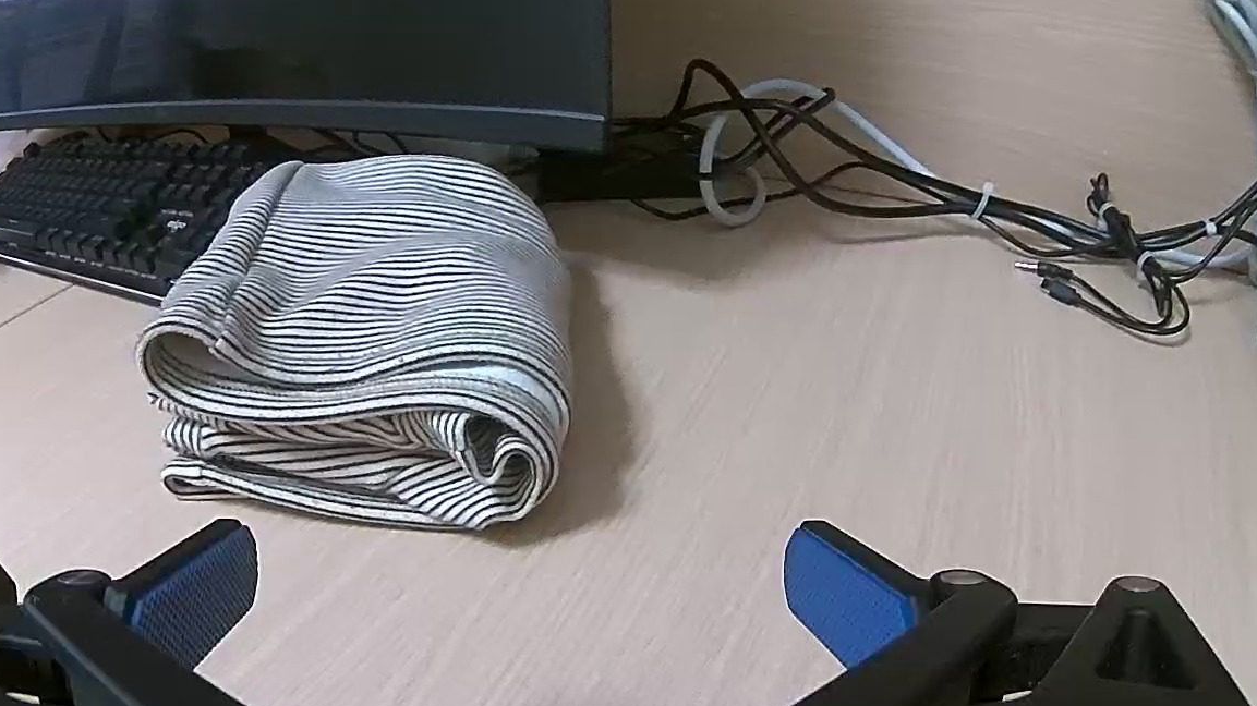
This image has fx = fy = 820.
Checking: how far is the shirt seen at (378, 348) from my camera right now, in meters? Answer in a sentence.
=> The estimated depth of the shirt seen at (378, 348) from the camera is 0.27m.
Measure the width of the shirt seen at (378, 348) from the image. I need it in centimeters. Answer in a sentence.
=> The shirt seen at (378, 348) is roughly 15cm across.
